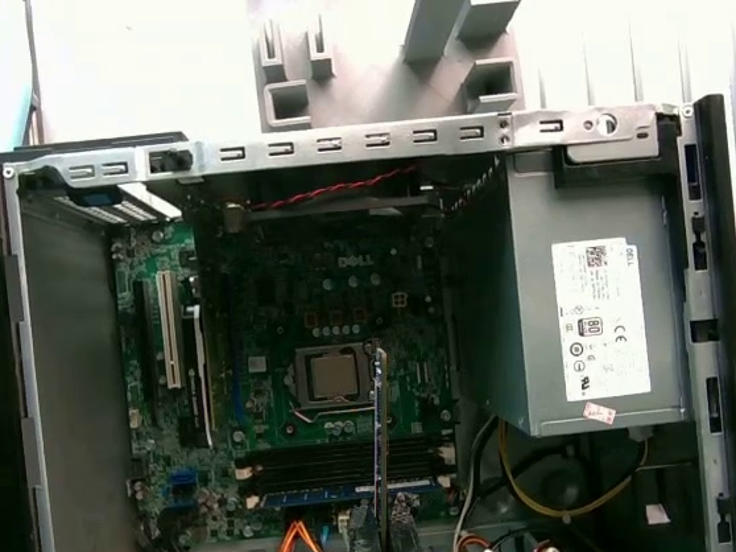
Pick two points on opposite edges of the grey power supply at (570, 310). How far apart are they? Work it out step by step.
Real size: about 11.8 cm
Edge pixels: (557, 189), (583, 429)
Size in pixels = sqrt((583 - 557)^2 + (429 - 189)^2) = 241 px
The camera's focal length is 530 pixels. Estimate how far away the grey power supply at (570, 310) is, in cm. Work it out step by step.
Depth = focal length * real size / size in pixels = 530 * 11.8 / 241 = 26.0 cm
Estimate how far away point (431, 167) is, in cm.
26.1
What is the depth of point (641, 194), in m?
0.255
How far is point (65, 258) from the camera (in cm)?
32.9
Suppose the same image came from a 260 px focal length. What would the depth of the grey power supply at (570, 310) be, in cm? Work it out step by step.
Depth = focal length * real size / size in pixels = 260 * 11.8 / 241 = 12.7 cm
